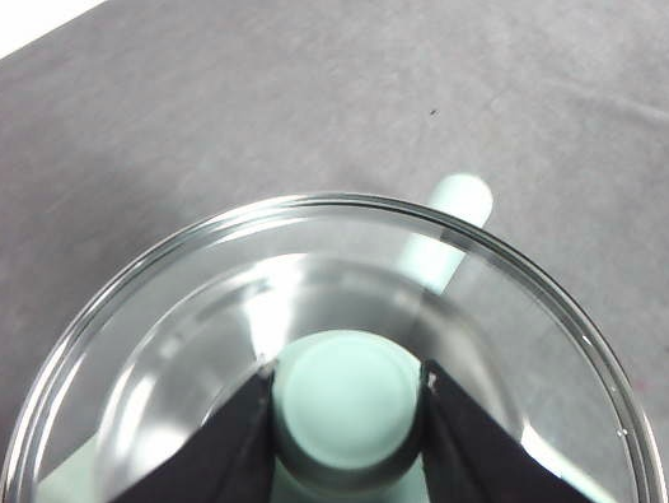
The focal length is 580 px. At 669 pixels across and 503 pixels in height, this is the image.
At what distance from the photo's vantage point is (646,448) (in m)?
0.142

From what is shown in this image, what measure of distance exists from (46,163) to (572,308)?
1.280 ft

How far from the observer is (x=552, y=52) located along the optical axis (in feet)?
1.711

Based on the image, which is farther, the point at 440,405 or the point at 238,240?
the point at 238,240

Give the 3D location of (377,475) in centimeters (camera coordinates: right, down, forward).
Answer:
(0.8, 4.0, 10.3)

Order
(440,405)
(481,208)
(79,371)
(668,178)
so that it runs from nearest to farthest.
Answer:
(440,405) < (79,371) < (481,208) < (668,178)

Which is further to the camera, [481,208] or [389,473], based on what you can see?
[481,208]

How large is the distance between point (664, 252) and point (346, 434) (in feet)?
1.333

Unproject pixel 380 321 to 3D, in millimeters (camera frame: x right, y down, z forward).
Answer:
(15, 23, 185)

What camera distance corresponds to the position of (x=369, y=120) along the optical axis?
1.541 feet

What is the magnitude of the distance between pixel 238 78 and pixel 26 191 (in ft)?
0.601

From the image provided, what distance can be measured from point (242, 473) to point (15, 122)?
436 mm

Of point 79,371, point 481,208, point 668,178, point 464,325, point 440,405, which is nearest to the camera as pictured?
point 440,405

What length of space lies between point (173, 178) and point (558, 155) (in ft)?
0.997

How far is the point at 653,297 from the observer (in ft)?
1.343

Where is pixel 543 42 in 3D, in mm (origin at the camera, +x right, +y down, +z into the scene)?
(193, -192, 527)

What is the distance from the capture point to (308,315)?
0.185 m

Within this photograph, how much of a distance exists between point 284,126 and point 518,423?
0.330 metres

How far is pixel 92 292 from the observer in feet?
1.253

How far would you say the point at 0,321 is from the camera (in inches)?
14.49

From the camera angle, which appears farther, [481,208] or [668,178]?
[668,178]

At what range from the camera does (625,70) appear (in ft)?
1.696

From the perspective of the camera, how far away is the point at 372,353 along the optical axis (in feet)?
0.367
